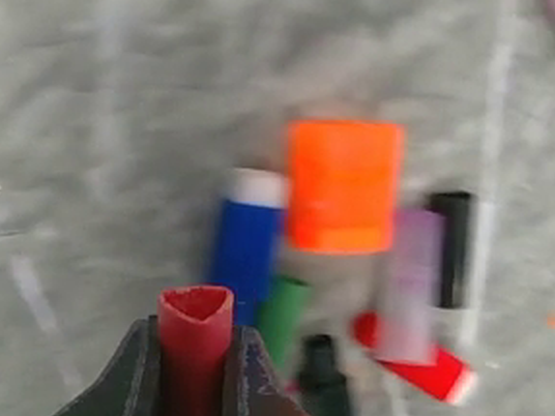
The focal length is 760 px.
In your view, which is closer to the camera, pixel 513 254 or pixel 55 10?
pixel 55 10

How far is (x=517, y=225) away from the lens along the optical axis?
21.9cm

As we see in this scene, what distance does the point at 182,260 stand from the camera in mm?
182

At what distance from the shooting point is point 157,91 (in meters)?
0.173

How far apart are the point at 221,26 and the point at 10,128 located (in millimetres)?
53

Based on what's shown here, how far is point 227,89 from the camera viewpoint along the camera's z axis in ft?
0.587

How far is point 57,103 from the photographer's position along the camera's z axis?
0.539 ft

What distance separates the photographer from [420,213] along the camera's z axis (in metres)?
0.197

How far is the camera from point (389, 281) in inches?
7.64

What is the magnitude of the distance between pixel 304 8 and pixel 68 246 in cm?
7.9

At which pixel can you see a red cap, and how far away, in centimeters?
(194,329), 12.5 centimeters

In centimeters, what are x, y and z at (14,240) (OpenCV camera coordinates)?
(-5.9, 0.7, 16.5)

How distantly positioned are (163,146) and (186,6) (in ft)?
0.104

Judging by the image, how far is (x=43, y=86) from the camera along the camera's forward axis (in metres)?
0.163

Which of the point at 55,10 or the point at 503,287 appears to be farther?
the point at 503,287

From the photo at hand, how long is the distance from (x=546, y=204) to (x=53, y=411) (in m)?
0.147

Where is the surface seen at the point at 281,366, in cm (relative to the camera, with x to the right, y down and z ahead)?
(0.1, 4.1, 19.4)

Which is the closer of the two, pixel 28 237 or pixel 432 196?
pixel 28 237
